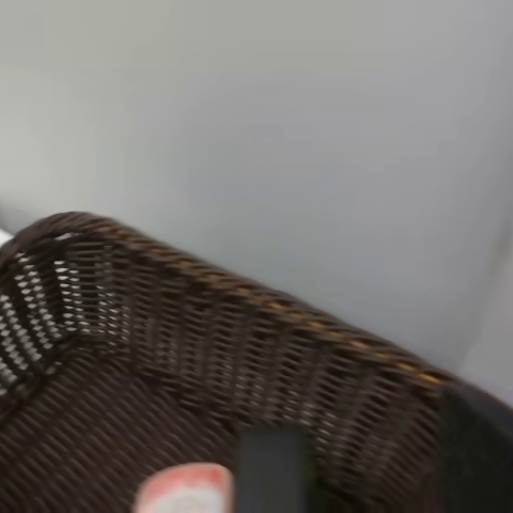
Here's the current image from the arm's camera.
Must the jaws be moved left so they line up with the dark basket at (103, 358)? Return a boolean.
true
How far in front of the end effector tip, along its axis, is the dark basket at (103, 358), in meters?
0.316m
